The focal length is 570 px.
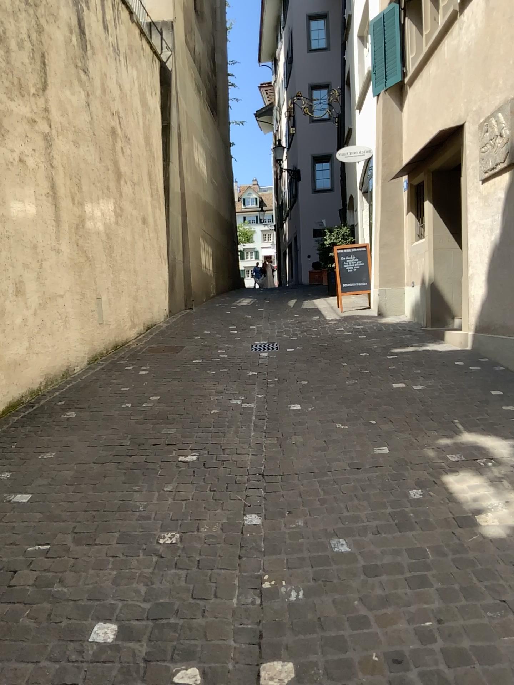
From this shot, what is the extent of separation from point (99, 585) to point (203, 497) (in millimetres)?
868

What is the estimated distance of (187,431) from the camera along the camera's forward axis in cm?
421

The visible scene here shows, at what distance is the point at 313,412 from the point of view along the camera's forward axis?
4543 mm

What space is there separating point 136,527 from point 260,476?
856 millimetres

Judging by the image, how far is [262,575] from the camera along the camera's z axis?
2.46m

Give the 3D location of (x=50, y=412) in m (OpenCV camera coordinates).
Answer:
(-1.74, 0.60, 4.76)

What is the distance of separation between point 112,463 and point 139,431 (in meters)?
0.58

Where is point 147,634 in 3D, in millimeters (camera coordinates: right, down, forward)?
(-412, 1093, 2115)

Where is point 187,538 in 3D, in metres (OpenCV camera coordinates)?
(-0.34, 0.96, 2.76)

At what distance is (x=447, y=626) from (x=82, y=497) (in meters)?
2.01

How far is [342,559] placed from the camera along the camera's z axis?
2.54 meters

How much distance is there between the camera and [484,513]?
2820 mm

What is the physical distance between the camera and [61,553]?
2.64 meters

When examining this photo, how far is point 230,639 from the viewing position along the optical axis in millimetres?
2086

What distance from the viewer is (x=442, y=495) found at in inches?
120

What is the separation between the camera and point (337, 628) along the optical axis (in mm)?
2113

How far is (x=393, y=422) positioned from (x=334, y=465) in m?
0.87
